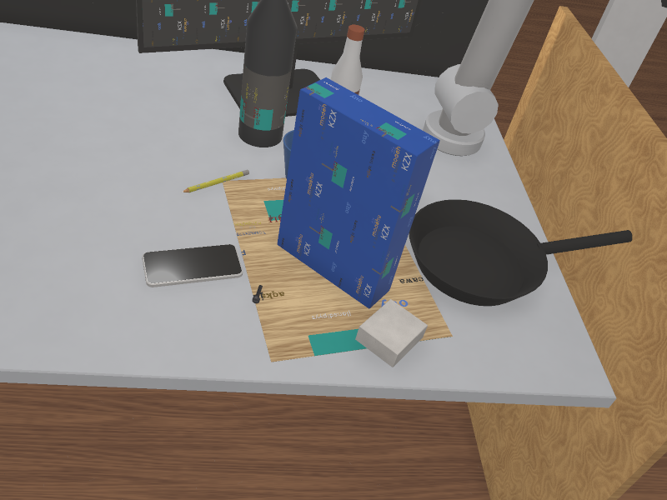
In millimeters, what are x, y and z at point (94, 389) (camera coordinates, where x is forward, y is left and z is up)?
(1705, 632, -369)

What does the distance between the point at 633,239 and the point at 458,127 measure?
1.299 ft

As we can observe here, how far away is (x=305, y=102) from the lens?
87.4cm

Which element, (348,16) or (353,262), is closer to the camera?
(353,262)

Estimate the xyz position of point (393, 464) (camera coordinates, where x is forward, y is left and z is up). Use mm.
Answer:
(1694, -159, -564)

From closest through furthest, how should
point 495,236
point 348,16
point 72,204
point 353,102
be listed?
point 353,102
point 72,204
point 495,236
point 348,16

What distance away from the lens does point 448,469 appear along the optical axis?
171.0cm

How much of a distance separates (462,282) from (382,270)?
0.194 m

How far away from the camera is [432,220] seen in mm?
1151

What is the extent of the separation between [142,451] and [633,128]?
1324mm

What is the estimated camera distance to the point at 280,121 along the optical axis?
1.239 m

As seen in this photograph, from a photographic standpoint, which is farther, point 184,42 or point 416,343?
point 184,42

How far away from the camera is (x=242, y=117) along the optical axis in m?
1.236

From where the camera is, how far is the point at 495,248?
115.0 cm

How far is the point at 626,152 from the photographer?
120.4 centimetres

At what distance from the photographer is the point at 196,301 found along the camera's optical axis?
0.953 meters

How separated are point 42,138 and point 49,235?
0.259 metres
